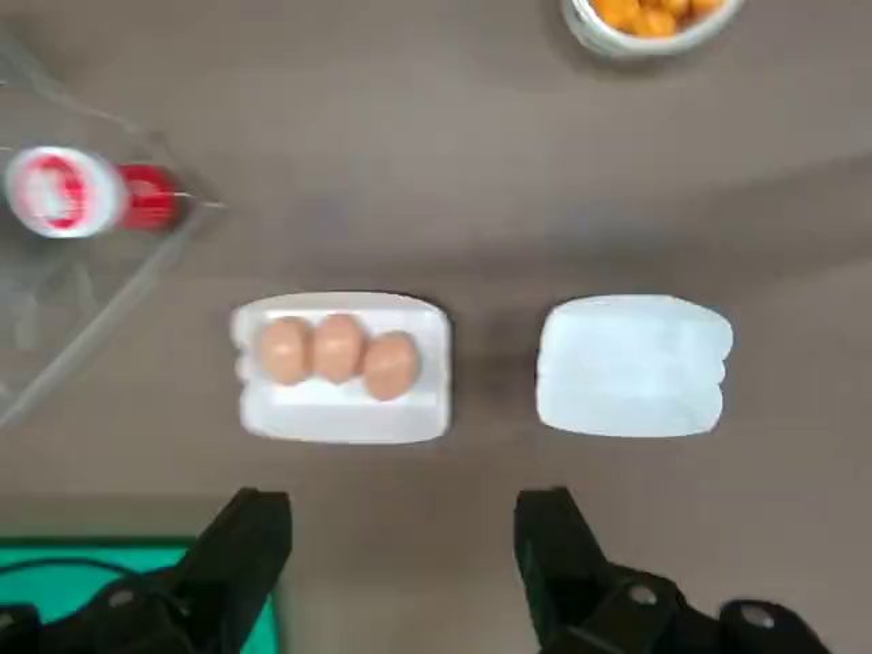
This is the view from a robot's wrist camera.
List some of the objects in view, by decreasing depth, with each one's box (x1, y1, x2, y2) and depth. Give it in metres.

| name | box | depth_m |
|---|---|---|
| green tray | [0, 544, 279, 654] | 0.528 |
| clear plastic container | [0, 26, 221, 428] | 0.455 |
| white rectangular tray | [232, 292, 451, 444] | 0.454 |
| brown egg | [258, 317, 311, 386] | 0.423 |
| brown egg | [312, 313, 367, 384] | 0.420 |
| brown egg | [362, 331, 421, 401] | 0.419 |
| white bowl | [561, 0, 744, 60] | 0.349 |
| orange food piece | [632, 8, 677, 38] | 0.347 |
| red white bottle | [5, 147, 180, 238] | 0.323 |

